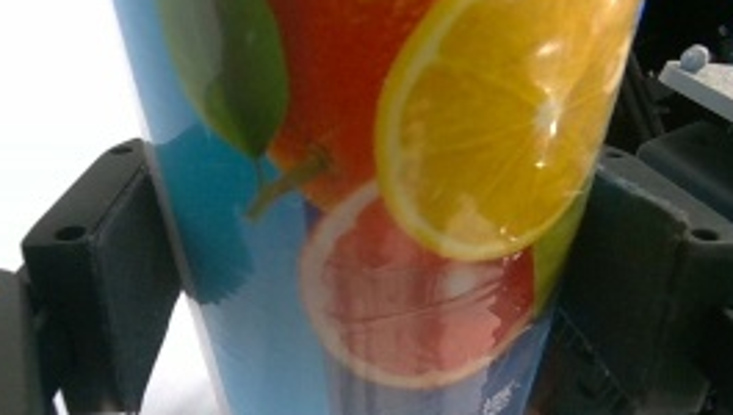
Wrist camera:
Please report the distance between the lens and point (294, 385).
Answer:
8.7 centimeters
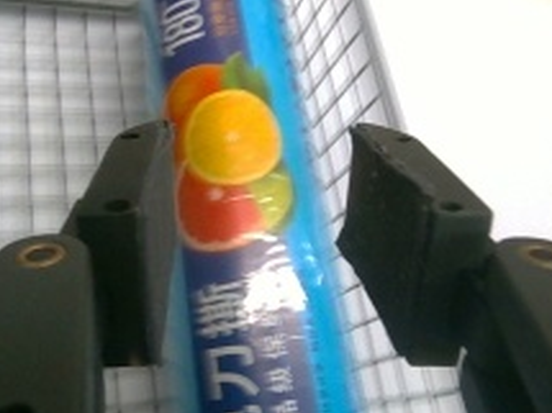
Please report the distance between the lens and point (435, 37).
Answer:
35.6 centimeters
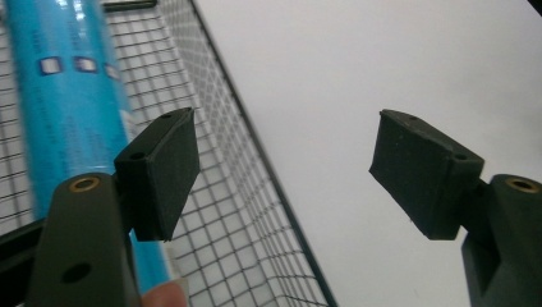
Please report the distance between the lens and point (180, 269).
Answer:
17.8 centimeters
